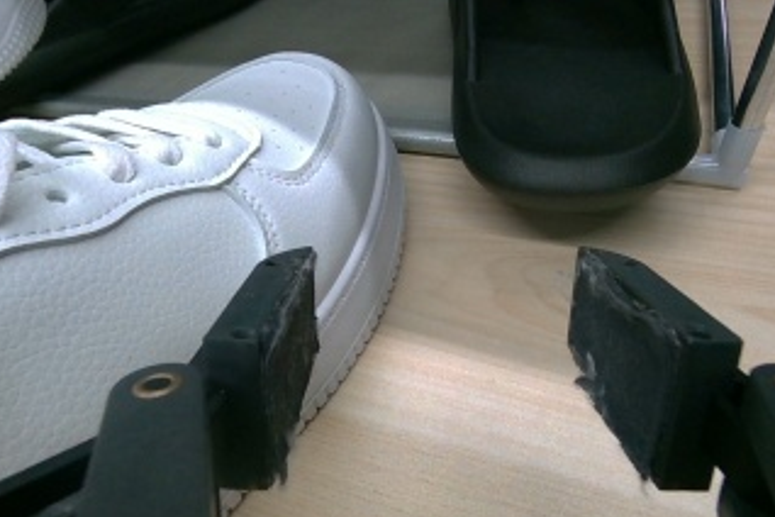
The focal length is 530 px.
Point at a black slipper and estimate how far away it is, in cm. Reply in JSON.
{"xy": [576, 123], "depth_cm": 18.9}
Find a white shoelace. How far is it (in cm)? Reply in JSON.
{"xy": [57, 135], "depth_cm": 13.5}
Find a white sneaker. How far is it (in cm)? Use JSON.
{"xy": [71, 257], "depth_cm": 10.0}
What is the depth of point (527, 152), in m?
0.18
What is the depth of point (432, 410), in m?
0.16
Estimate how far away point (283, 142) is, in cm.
16.4
